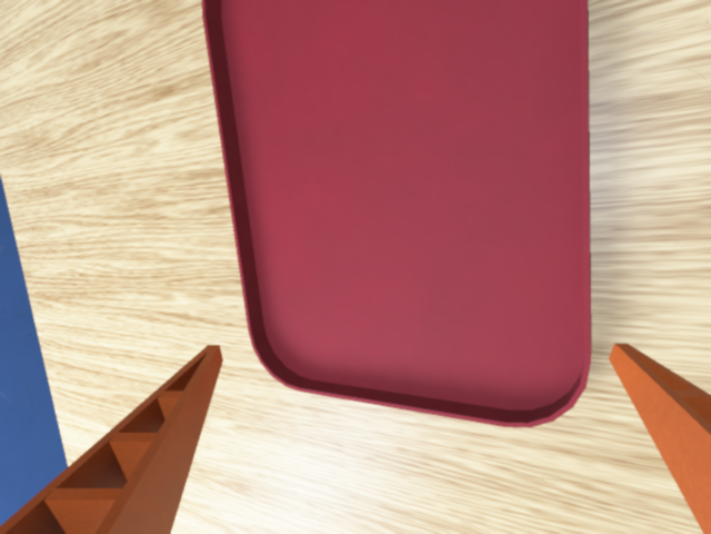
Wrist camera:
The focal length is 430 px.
**At what distance from the camera does the surface at (48, 416) appear, in cm?**
53cm.

**Is the tray @ (411, 198) at a shallower depth than the surface at (357, 387)?**
Yes.

**Camera-wise, the surface at (237, 356) or the surface at (531, 225), which is closer?**
The surface at (531, 225).

**please estimate depth for the surface at (637, 444)
Report lengths in cm.**
16cm.

**Roughly how far is the tray @ (411, 198) from the surface at (357, 387) in the actual scene, in cm?**
10cm.

**i need the depth for the surface at (138, 264)
Report lengths in cm.**
29cm.

**What's the camera depth reading for the surface at (359, 280), in cm?**
21cm.

